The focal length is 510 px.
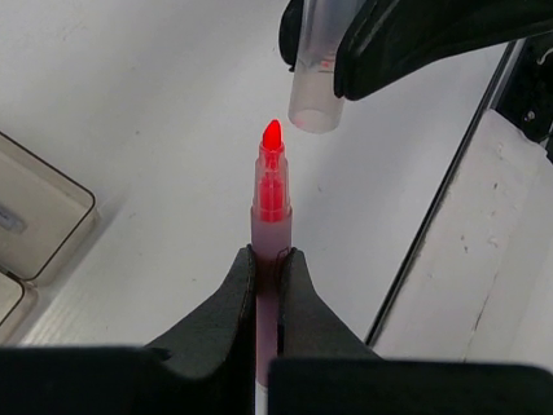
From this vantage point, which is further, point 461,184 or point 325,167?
point 461,184

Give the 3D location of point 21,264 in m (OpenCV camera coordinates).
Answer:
(-0.203, 0.045, 0.410)

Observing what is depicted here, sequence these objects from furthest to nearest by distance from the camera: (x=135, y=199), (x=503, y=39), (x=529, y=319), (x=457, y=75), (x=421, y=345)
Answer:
(x=457, y=75), (x=529, y=319), (x=421, y=345), (x=135, y=199), (x=503, y=39)

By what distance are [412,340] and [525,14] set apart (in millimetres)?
403

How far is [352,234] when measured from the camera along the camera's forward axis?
49.8cm

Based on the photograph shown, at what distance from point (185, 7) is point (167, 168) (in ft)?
0.563

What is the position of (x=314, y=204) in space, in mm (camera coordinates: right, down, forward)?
(37, -3, 494)

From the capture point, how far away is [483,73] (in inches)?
23.43

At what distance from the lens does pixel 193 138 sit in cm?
47.6

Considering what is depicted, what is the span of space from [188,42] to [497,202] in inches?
14.63

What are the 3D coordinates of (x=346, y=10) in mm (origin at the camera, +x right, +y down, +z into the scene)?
(14, -39, 99)

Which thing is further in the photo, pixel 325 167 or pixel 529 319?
pixel 529 319

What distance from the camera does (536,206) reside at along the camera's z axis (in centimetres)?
57.5

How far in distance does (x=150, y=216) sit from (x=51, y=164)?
9.4cm

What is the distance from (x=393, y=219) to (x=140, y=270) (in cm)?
25.1

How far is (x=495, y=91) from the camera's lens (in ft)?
1.936

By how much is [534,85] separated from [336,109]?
0.578m

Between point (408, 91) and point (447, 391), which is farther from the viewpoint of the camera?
point (408, 91)

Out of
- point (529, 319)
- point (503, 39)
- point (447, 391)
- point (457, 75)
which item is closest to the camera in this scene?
point (447, 391)

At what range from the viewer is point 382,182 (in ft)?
1.711

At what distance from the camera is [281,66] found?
0.521 m

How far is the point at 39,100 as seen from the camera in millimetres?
445

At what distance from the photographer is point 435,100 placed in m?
0.565
